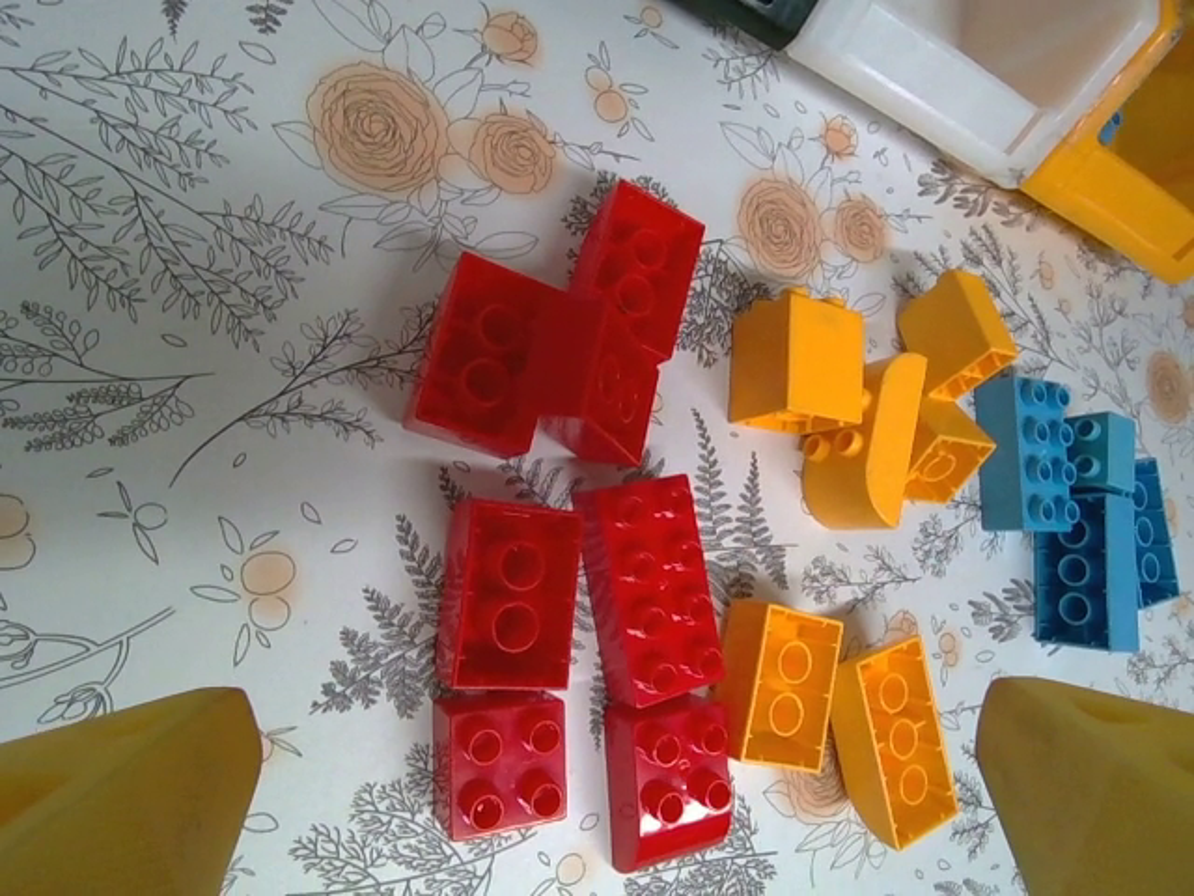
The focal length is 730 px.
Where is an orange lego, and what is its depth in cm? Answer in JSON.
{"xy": [888, 738], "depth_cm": 24.4}
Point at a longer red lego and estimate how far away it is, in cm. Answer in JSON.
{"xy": [644, 559], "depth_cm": 21.0}
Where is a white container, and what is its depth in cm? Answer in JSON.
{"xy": [993, 79], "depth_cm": 27.0}
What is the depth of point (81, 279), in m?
0.175
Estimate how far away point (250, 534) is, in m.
0.185
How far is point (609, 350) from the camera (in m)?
0.194
